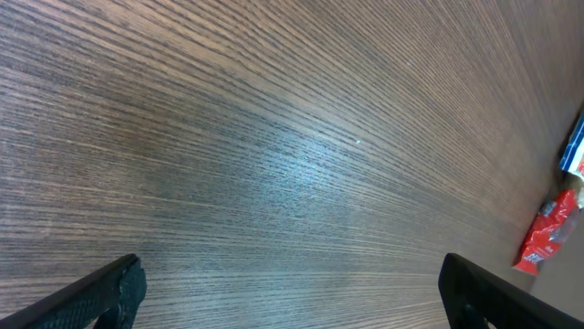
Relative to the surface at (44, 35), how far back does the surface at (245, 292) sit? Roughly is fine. 75mm
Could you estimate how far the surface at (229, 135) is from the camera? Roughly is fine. 129mm
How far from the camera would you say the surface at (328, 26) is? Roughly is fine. 145mm
